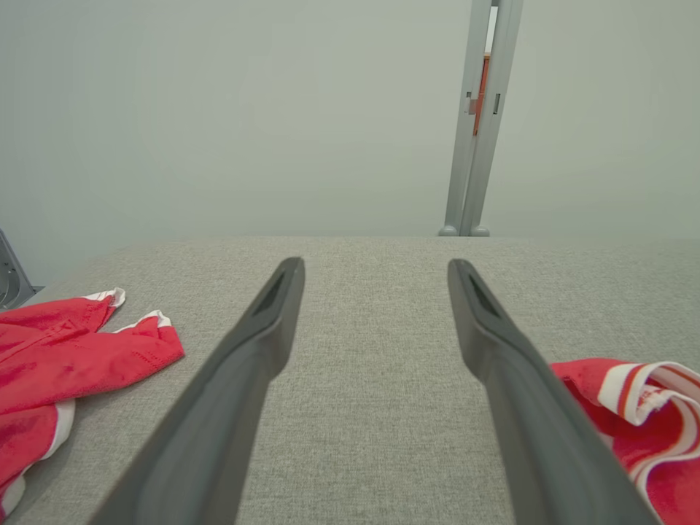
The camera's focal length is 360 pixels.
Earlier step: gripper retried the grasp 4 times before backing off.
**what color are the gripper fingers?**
The gripper fingers are grey.

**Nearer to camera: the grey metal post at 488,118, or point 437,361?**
Point 437,361

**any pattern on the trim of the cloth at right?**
Yes, the trim has red and white stripes.

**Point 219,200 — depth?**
28.4 in

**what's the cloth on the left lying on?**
It's lying on the grey fabric-like surface.

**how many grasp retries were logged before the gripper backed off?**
It retried the grasp 4 times.

